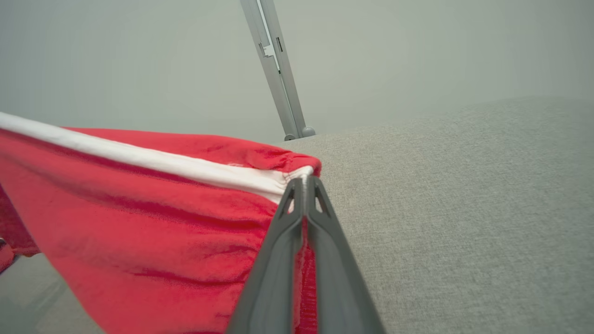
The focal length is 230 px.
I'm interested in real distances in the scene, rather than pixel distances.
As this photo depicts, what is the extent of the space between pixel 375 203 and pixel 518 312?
118 mm

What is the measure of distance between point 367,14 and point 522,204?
1.736ft

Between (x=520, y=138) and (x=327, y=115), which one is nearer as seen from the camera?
(x=520, y=138)

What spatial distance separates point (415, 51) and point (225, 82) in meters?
0.508

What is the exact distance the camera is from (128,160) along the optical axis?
0.430 feet

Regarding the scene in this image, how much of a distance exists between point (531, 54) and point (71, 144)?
87.8cm

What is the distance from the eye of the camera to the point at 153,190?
0.130m

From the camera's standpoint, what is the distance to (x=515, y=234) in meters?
0.162

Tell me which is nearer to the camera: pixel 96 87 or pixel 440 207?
pixel 440 207

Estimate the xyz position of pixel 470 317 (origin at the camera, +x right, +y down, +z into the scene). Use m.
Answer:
(0.103, 0.089, 0.130)

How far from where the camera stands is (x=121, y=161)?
0.435 feet

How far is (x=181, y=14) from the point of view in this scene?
55.3 cm

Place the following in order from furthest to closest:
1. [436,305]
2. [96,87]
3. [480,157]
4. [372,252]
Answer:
[96,87] > [480,157] > [372,252] > [436,305]

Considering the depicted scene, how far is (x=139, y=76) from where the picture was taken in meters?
0.648

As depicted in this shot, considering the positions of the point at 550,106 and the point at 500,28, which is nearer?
the point at 550,106

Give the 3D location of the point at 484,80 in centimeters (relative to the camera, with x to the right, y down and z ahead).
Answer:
(49.9, -22.8, 59.1)

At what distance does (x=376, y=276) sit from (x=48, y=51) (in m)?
0.991

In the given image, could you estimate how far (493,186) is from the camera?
0.201m

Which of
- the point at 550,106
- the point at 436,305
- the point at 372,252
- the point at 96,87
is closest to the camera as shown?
the point at 436,305

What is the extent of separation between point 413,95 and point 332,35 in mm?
278

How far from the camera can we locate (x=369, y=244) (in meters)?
0.185

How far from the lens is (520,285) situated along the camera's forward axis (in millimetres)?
135

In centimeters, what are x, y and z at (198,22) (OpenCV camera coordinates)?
(-24.5, -36.2, 56.1)
